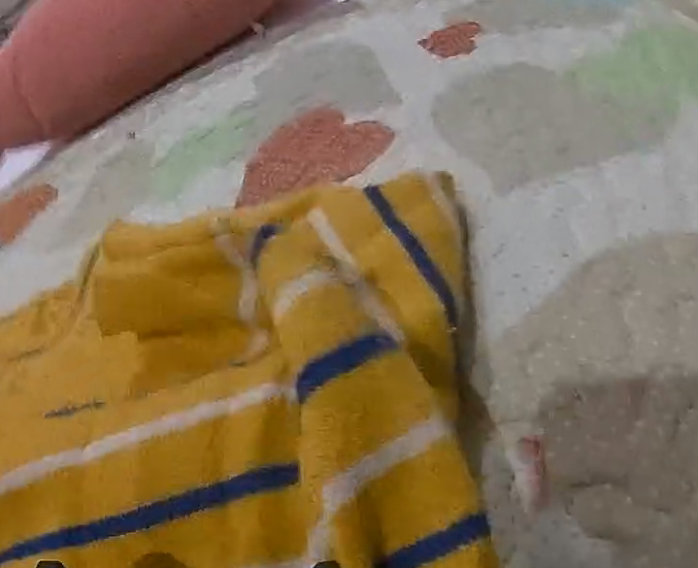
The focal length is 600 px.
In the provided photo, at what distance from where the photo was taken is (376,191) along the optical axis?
213 mm

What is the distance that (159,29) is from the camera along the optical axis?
51.8 centimetres

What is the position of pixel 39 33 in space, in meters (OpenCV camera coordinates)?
(-0.294, -0.279, 0.525)

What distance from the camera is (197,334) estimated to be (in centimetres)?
17.9

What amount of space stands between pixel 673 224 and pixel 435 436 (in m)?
0.12

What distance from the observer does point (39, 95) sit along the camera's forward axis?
53.2 centimetres

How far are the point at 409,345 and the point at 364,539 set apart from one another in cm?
5.1

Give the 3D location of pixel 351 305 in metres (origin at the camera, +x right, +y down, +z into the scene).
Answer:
(0.001, 0.005, 0.137)

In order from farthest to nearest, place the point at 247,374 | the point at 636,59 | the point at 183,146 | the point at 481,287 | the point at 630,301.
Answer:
the point at 183,146 → the point at 636,59 → the point at 481,287 → the point at 630,301 → the point at 247,374

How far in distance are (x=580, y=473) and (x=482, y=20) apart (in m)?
0.31

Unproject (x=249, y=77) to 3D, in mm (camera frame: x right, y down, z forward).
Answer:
(-68, -163, 444)

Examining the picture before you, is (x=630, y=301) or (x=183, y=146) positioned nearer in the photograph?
(x=630, y=301)

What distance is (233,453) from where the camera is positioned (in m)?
0.13

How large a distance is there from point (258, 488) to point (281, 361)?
0.104ft

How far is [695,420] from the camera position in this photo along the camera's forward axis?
131mm

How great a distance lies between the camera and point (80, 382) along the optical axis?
20.7 centimetres

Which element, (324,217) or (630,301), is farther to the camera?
(324,217)

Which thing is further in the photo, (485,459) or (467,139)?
(467,139)

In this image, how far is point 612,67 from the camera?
261mm

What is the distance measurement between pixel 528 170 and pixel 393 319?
115mm

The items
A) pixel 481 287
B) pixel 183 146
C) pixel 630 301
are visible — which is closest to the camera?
pixel 630 301

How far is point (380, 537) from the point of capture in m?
0.11

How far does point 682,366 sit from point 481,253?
0.08 meters
